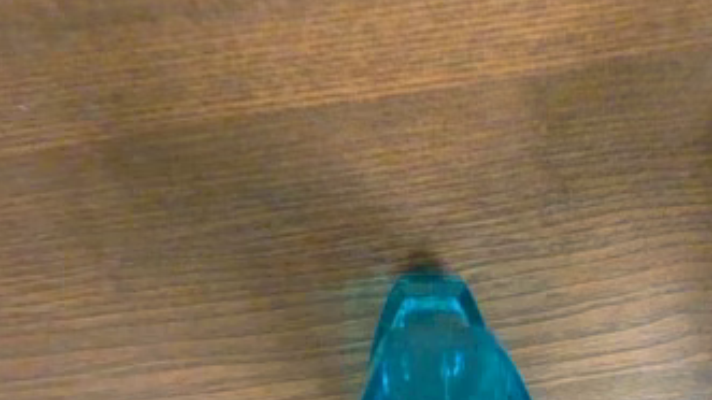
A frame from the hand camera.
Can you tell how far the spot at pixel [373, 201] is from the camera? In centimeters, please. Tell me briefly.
The distance between the lens and the spot at pixel [373, 201] is 24.3cm.

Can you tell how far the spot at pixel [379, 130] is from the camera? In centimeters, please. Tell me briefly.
The distance between the lens and the spot at pixel [379, 130] is 24.3cm.

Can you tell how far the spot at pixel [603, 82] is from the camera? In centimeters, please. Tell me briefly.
The distance between the lens and the spot at pixel [603, 82] is 23.5cm.

